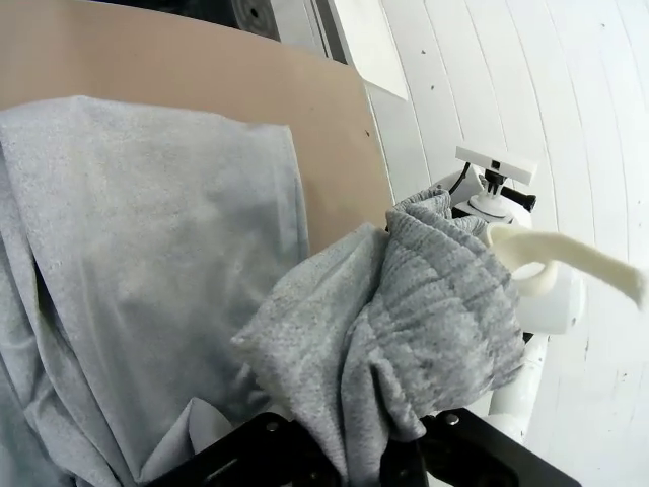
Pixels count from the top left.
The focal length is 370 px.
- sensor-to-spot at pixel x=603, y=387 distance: 163.5cm
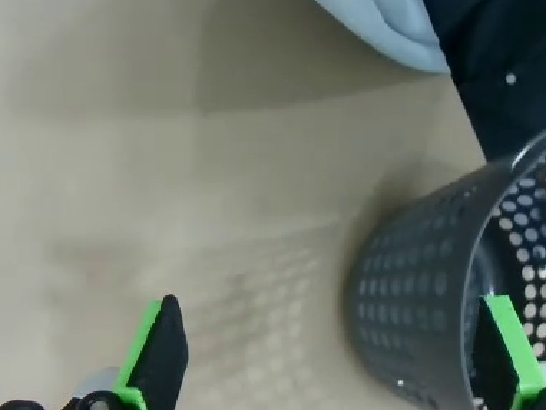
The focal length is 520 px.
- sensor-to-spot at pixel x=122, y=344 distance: 39.1cm
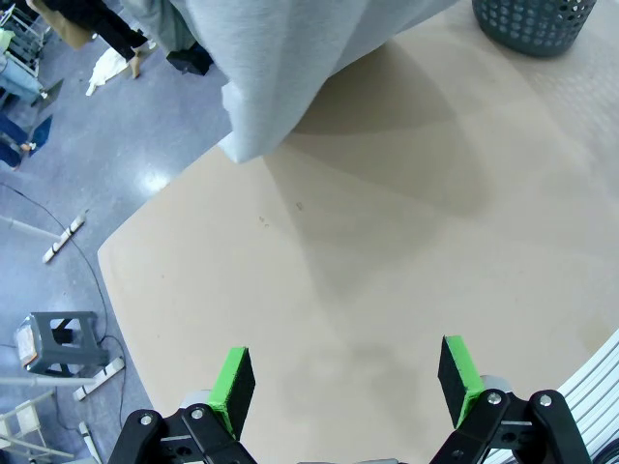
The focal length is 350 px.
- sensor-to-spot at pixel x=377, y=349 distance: 40.6cm
